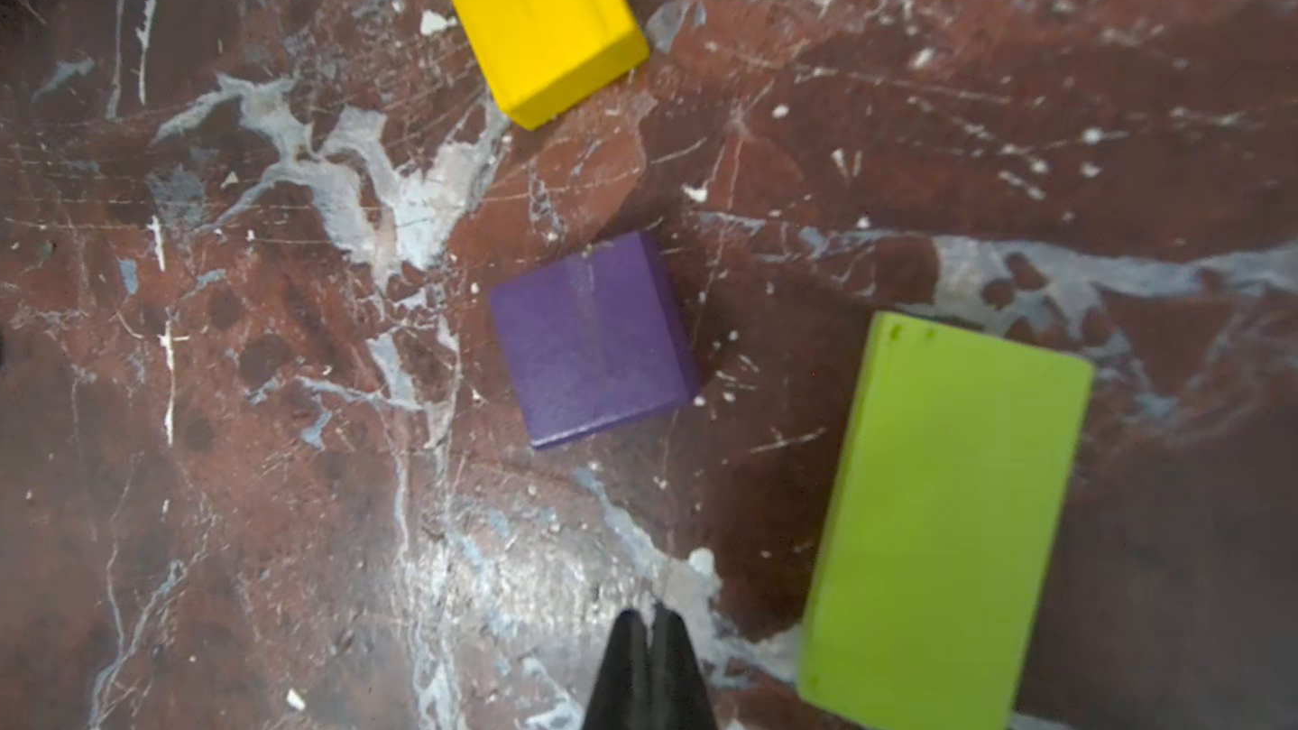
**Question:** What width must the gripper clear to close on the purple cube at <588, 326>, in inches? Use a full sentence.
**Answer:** The true width of the purple cube at <588, 326> is 1.3 in.

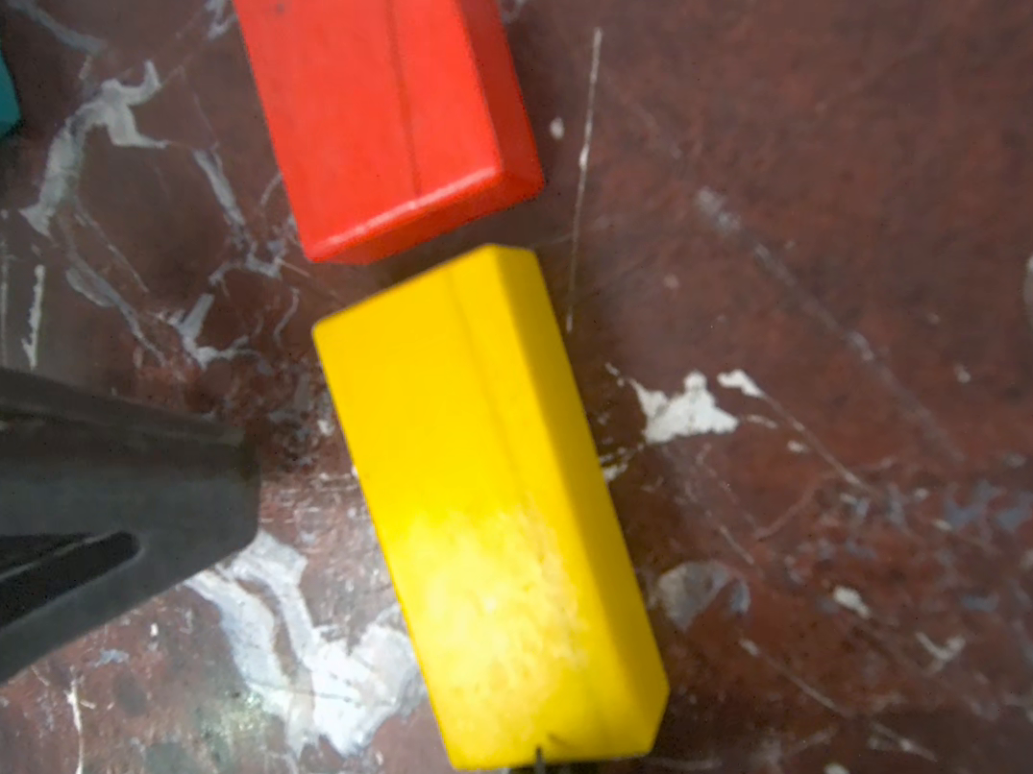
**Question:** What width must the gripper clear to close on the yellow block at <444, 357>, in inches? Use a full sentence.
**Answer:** The true width of the yellow block at <444, 357> is 1.2 in.

